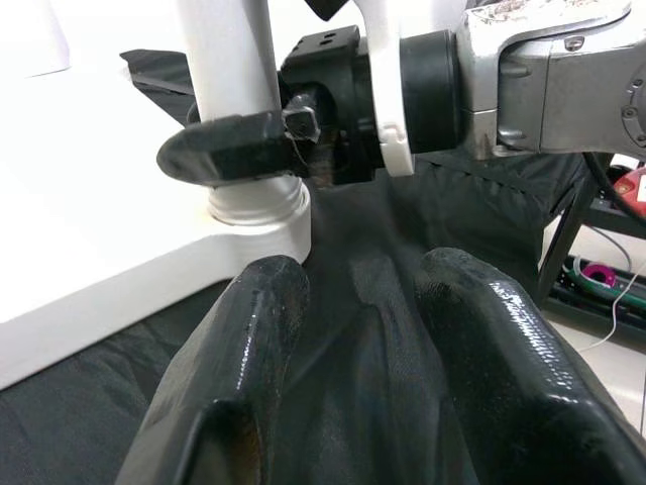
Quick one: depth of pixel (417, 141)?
Approx. 16.6 centimeters.
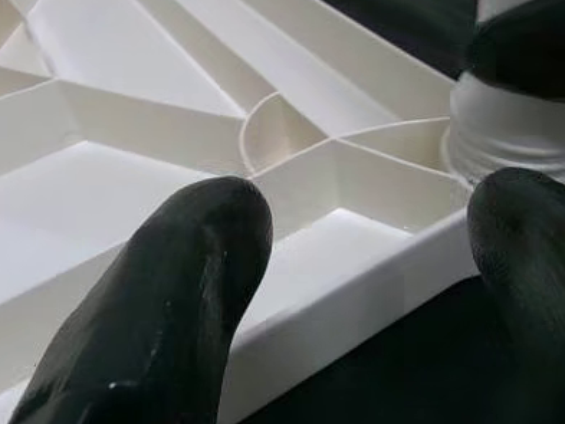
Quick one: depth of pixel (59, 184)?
Approx. 15.5 centimeters.
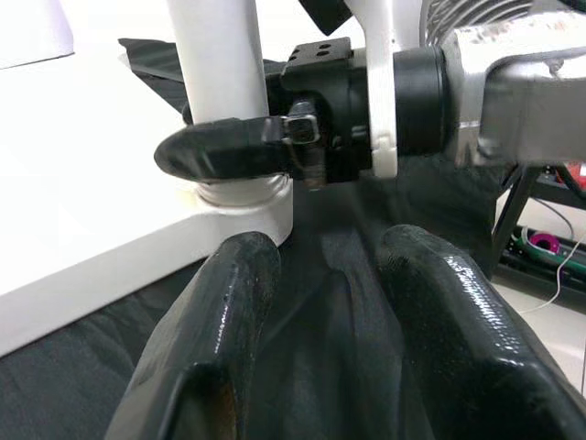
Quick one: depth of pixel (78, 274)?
Approx. 17.0 centimeters.
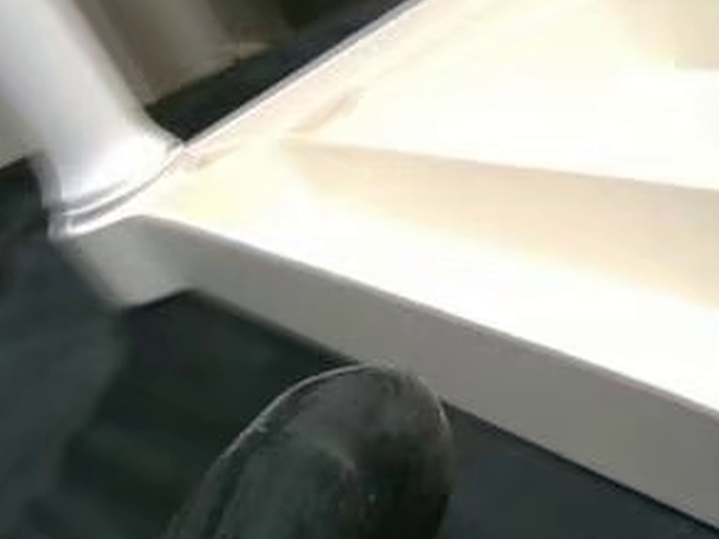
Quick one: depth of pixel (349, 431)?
Approx. 8.3 centimeters.
